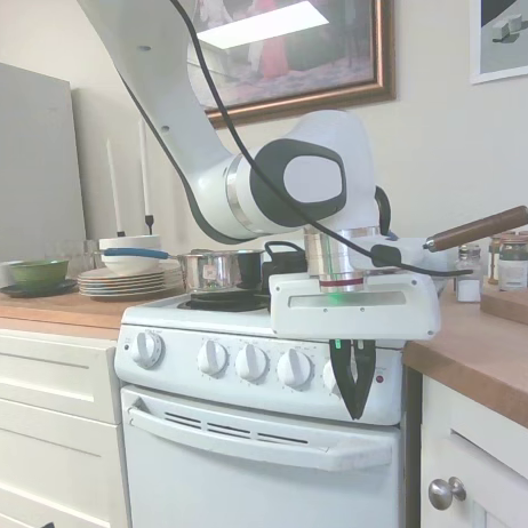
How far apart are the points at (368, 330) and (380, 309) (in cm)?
2.8
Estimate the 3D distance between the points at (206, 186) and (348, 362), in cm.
25.7
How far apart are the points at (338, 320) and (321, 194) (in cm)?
15.7
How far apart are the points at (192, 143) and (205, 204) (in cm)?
6.7
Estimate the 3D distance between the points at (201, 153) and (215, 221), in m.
0.078
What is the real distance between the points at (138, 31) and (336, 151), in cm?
21.3
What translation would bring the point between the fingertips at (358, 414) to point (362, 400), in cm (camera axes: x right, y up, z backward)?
0.2, 2.1, 1.7
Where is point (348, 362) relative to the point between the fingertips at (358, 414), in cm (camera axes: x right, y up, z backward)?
-1.5, 6.4, 1.3
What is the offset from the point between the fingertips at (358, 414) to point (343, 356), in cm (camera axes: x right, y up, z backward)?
-2.0, 7.1, 1.1
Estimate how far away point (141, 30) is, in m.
0.380
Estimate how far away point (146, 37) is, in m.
0.389
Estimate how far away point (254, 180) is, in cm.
41.7
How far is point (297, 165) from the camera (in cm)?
41.9
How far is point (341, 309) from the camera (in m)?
0.514
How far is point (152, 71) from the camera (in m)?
0.431
